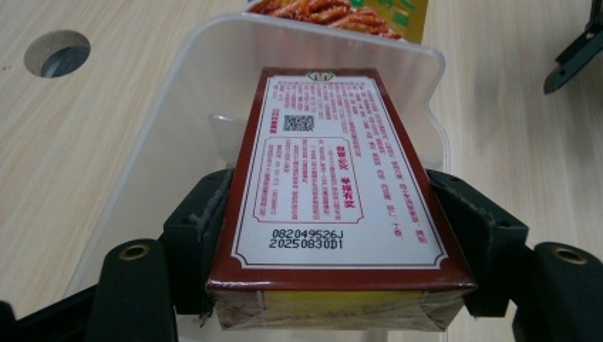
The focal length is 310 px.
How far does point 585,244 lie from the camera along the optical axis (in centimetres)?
21.3

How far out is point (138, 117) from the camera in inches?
9.16

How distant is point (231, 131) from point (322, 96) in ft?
0.198

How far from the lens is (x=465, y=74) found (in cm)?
26.2

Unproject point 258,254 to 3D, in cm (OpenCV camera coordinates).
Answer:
(-1.0, 2.0, 7.3)

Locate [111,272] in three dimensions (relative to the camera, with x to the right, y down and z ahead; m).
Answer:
(-0.037, 0.020, 0.060)

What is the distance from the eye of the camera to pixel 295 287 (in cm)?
6.8

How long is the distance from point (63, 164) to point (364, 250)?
23.4 centimetres

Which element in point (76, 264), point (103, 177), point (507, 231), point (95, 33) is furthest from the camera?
point (95, 33)

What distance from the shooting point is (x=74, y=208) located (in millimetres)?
206

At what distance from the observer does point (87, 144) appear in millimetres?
223

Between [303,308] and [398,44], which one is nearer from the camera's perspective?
[303,308]

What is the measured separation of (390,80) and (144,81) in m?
0.191

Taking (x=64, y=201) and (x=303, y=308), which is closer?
(x=303, y=308)

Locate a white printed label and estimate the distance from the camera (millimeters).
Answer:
(323,177), 92 millimeters

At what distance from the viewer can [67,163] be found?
0.713 ft

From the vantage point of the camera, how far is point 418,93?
0.568ft

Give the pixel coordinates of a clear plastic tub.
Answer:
[171, 120]

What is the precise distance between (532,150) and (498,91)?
0.056 m
